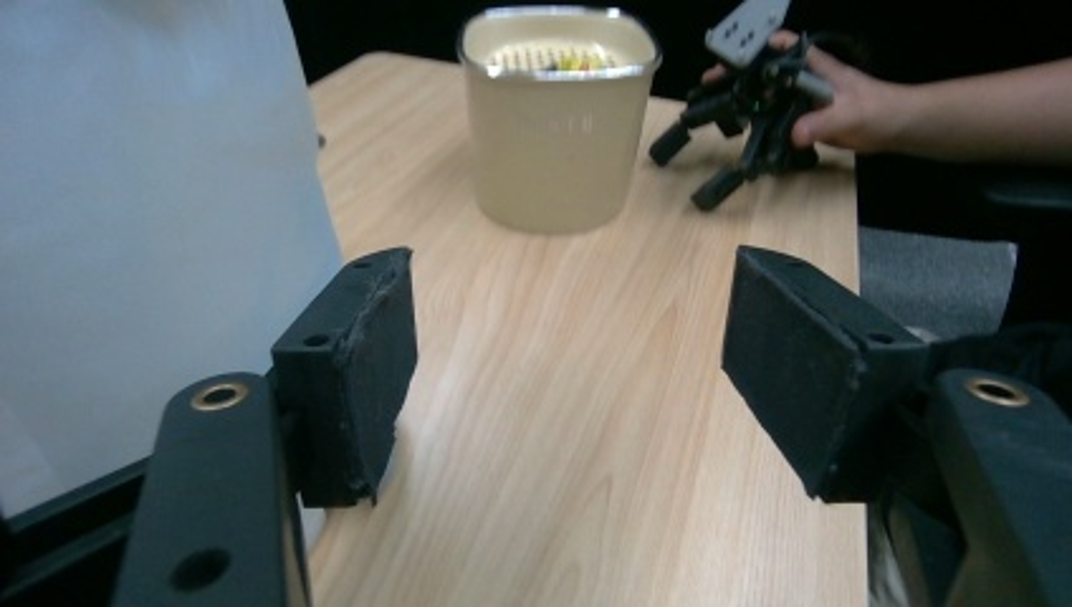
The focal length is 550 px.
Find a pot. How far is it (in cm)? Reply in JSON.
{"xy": [557, 120], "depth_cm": 36.5}
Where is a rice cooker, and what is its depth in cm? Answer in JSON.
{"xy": [137, 213], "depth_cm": 12.1}
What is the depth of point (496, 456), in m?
0.294
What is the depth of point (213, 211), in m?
0.142
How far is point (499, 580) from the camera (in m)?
0.249
